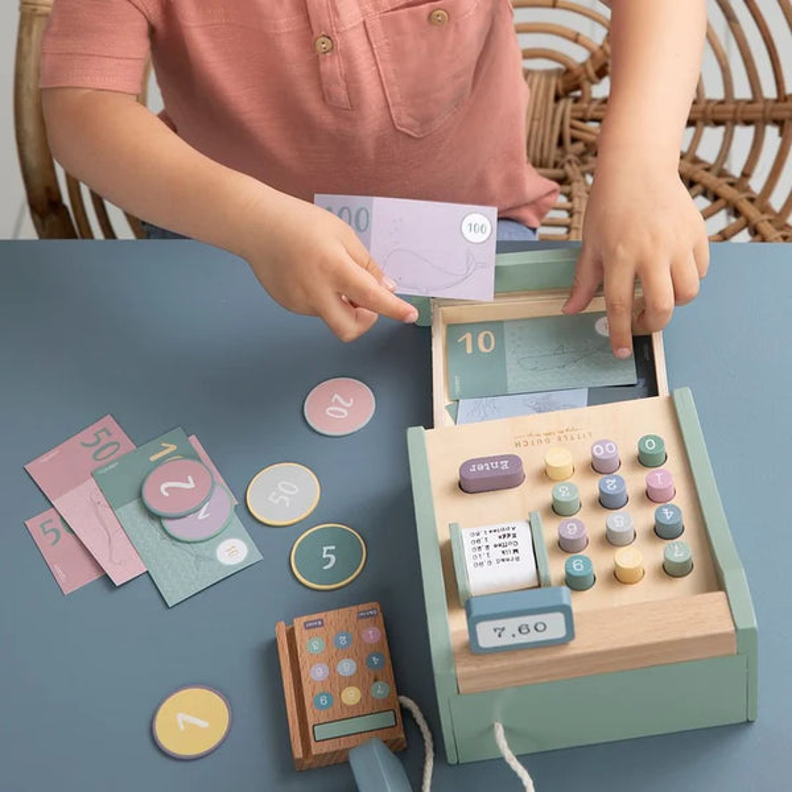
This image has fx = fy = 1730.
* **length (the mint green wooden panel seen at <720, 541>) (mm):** 161
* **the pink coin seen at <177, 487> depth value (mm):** 948
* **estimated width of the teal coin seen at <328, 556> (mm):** 40
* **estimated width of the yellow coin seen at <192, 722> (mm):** 41
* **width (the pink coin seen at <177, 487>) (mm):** 39
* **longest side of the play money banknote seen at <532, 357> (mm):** 102
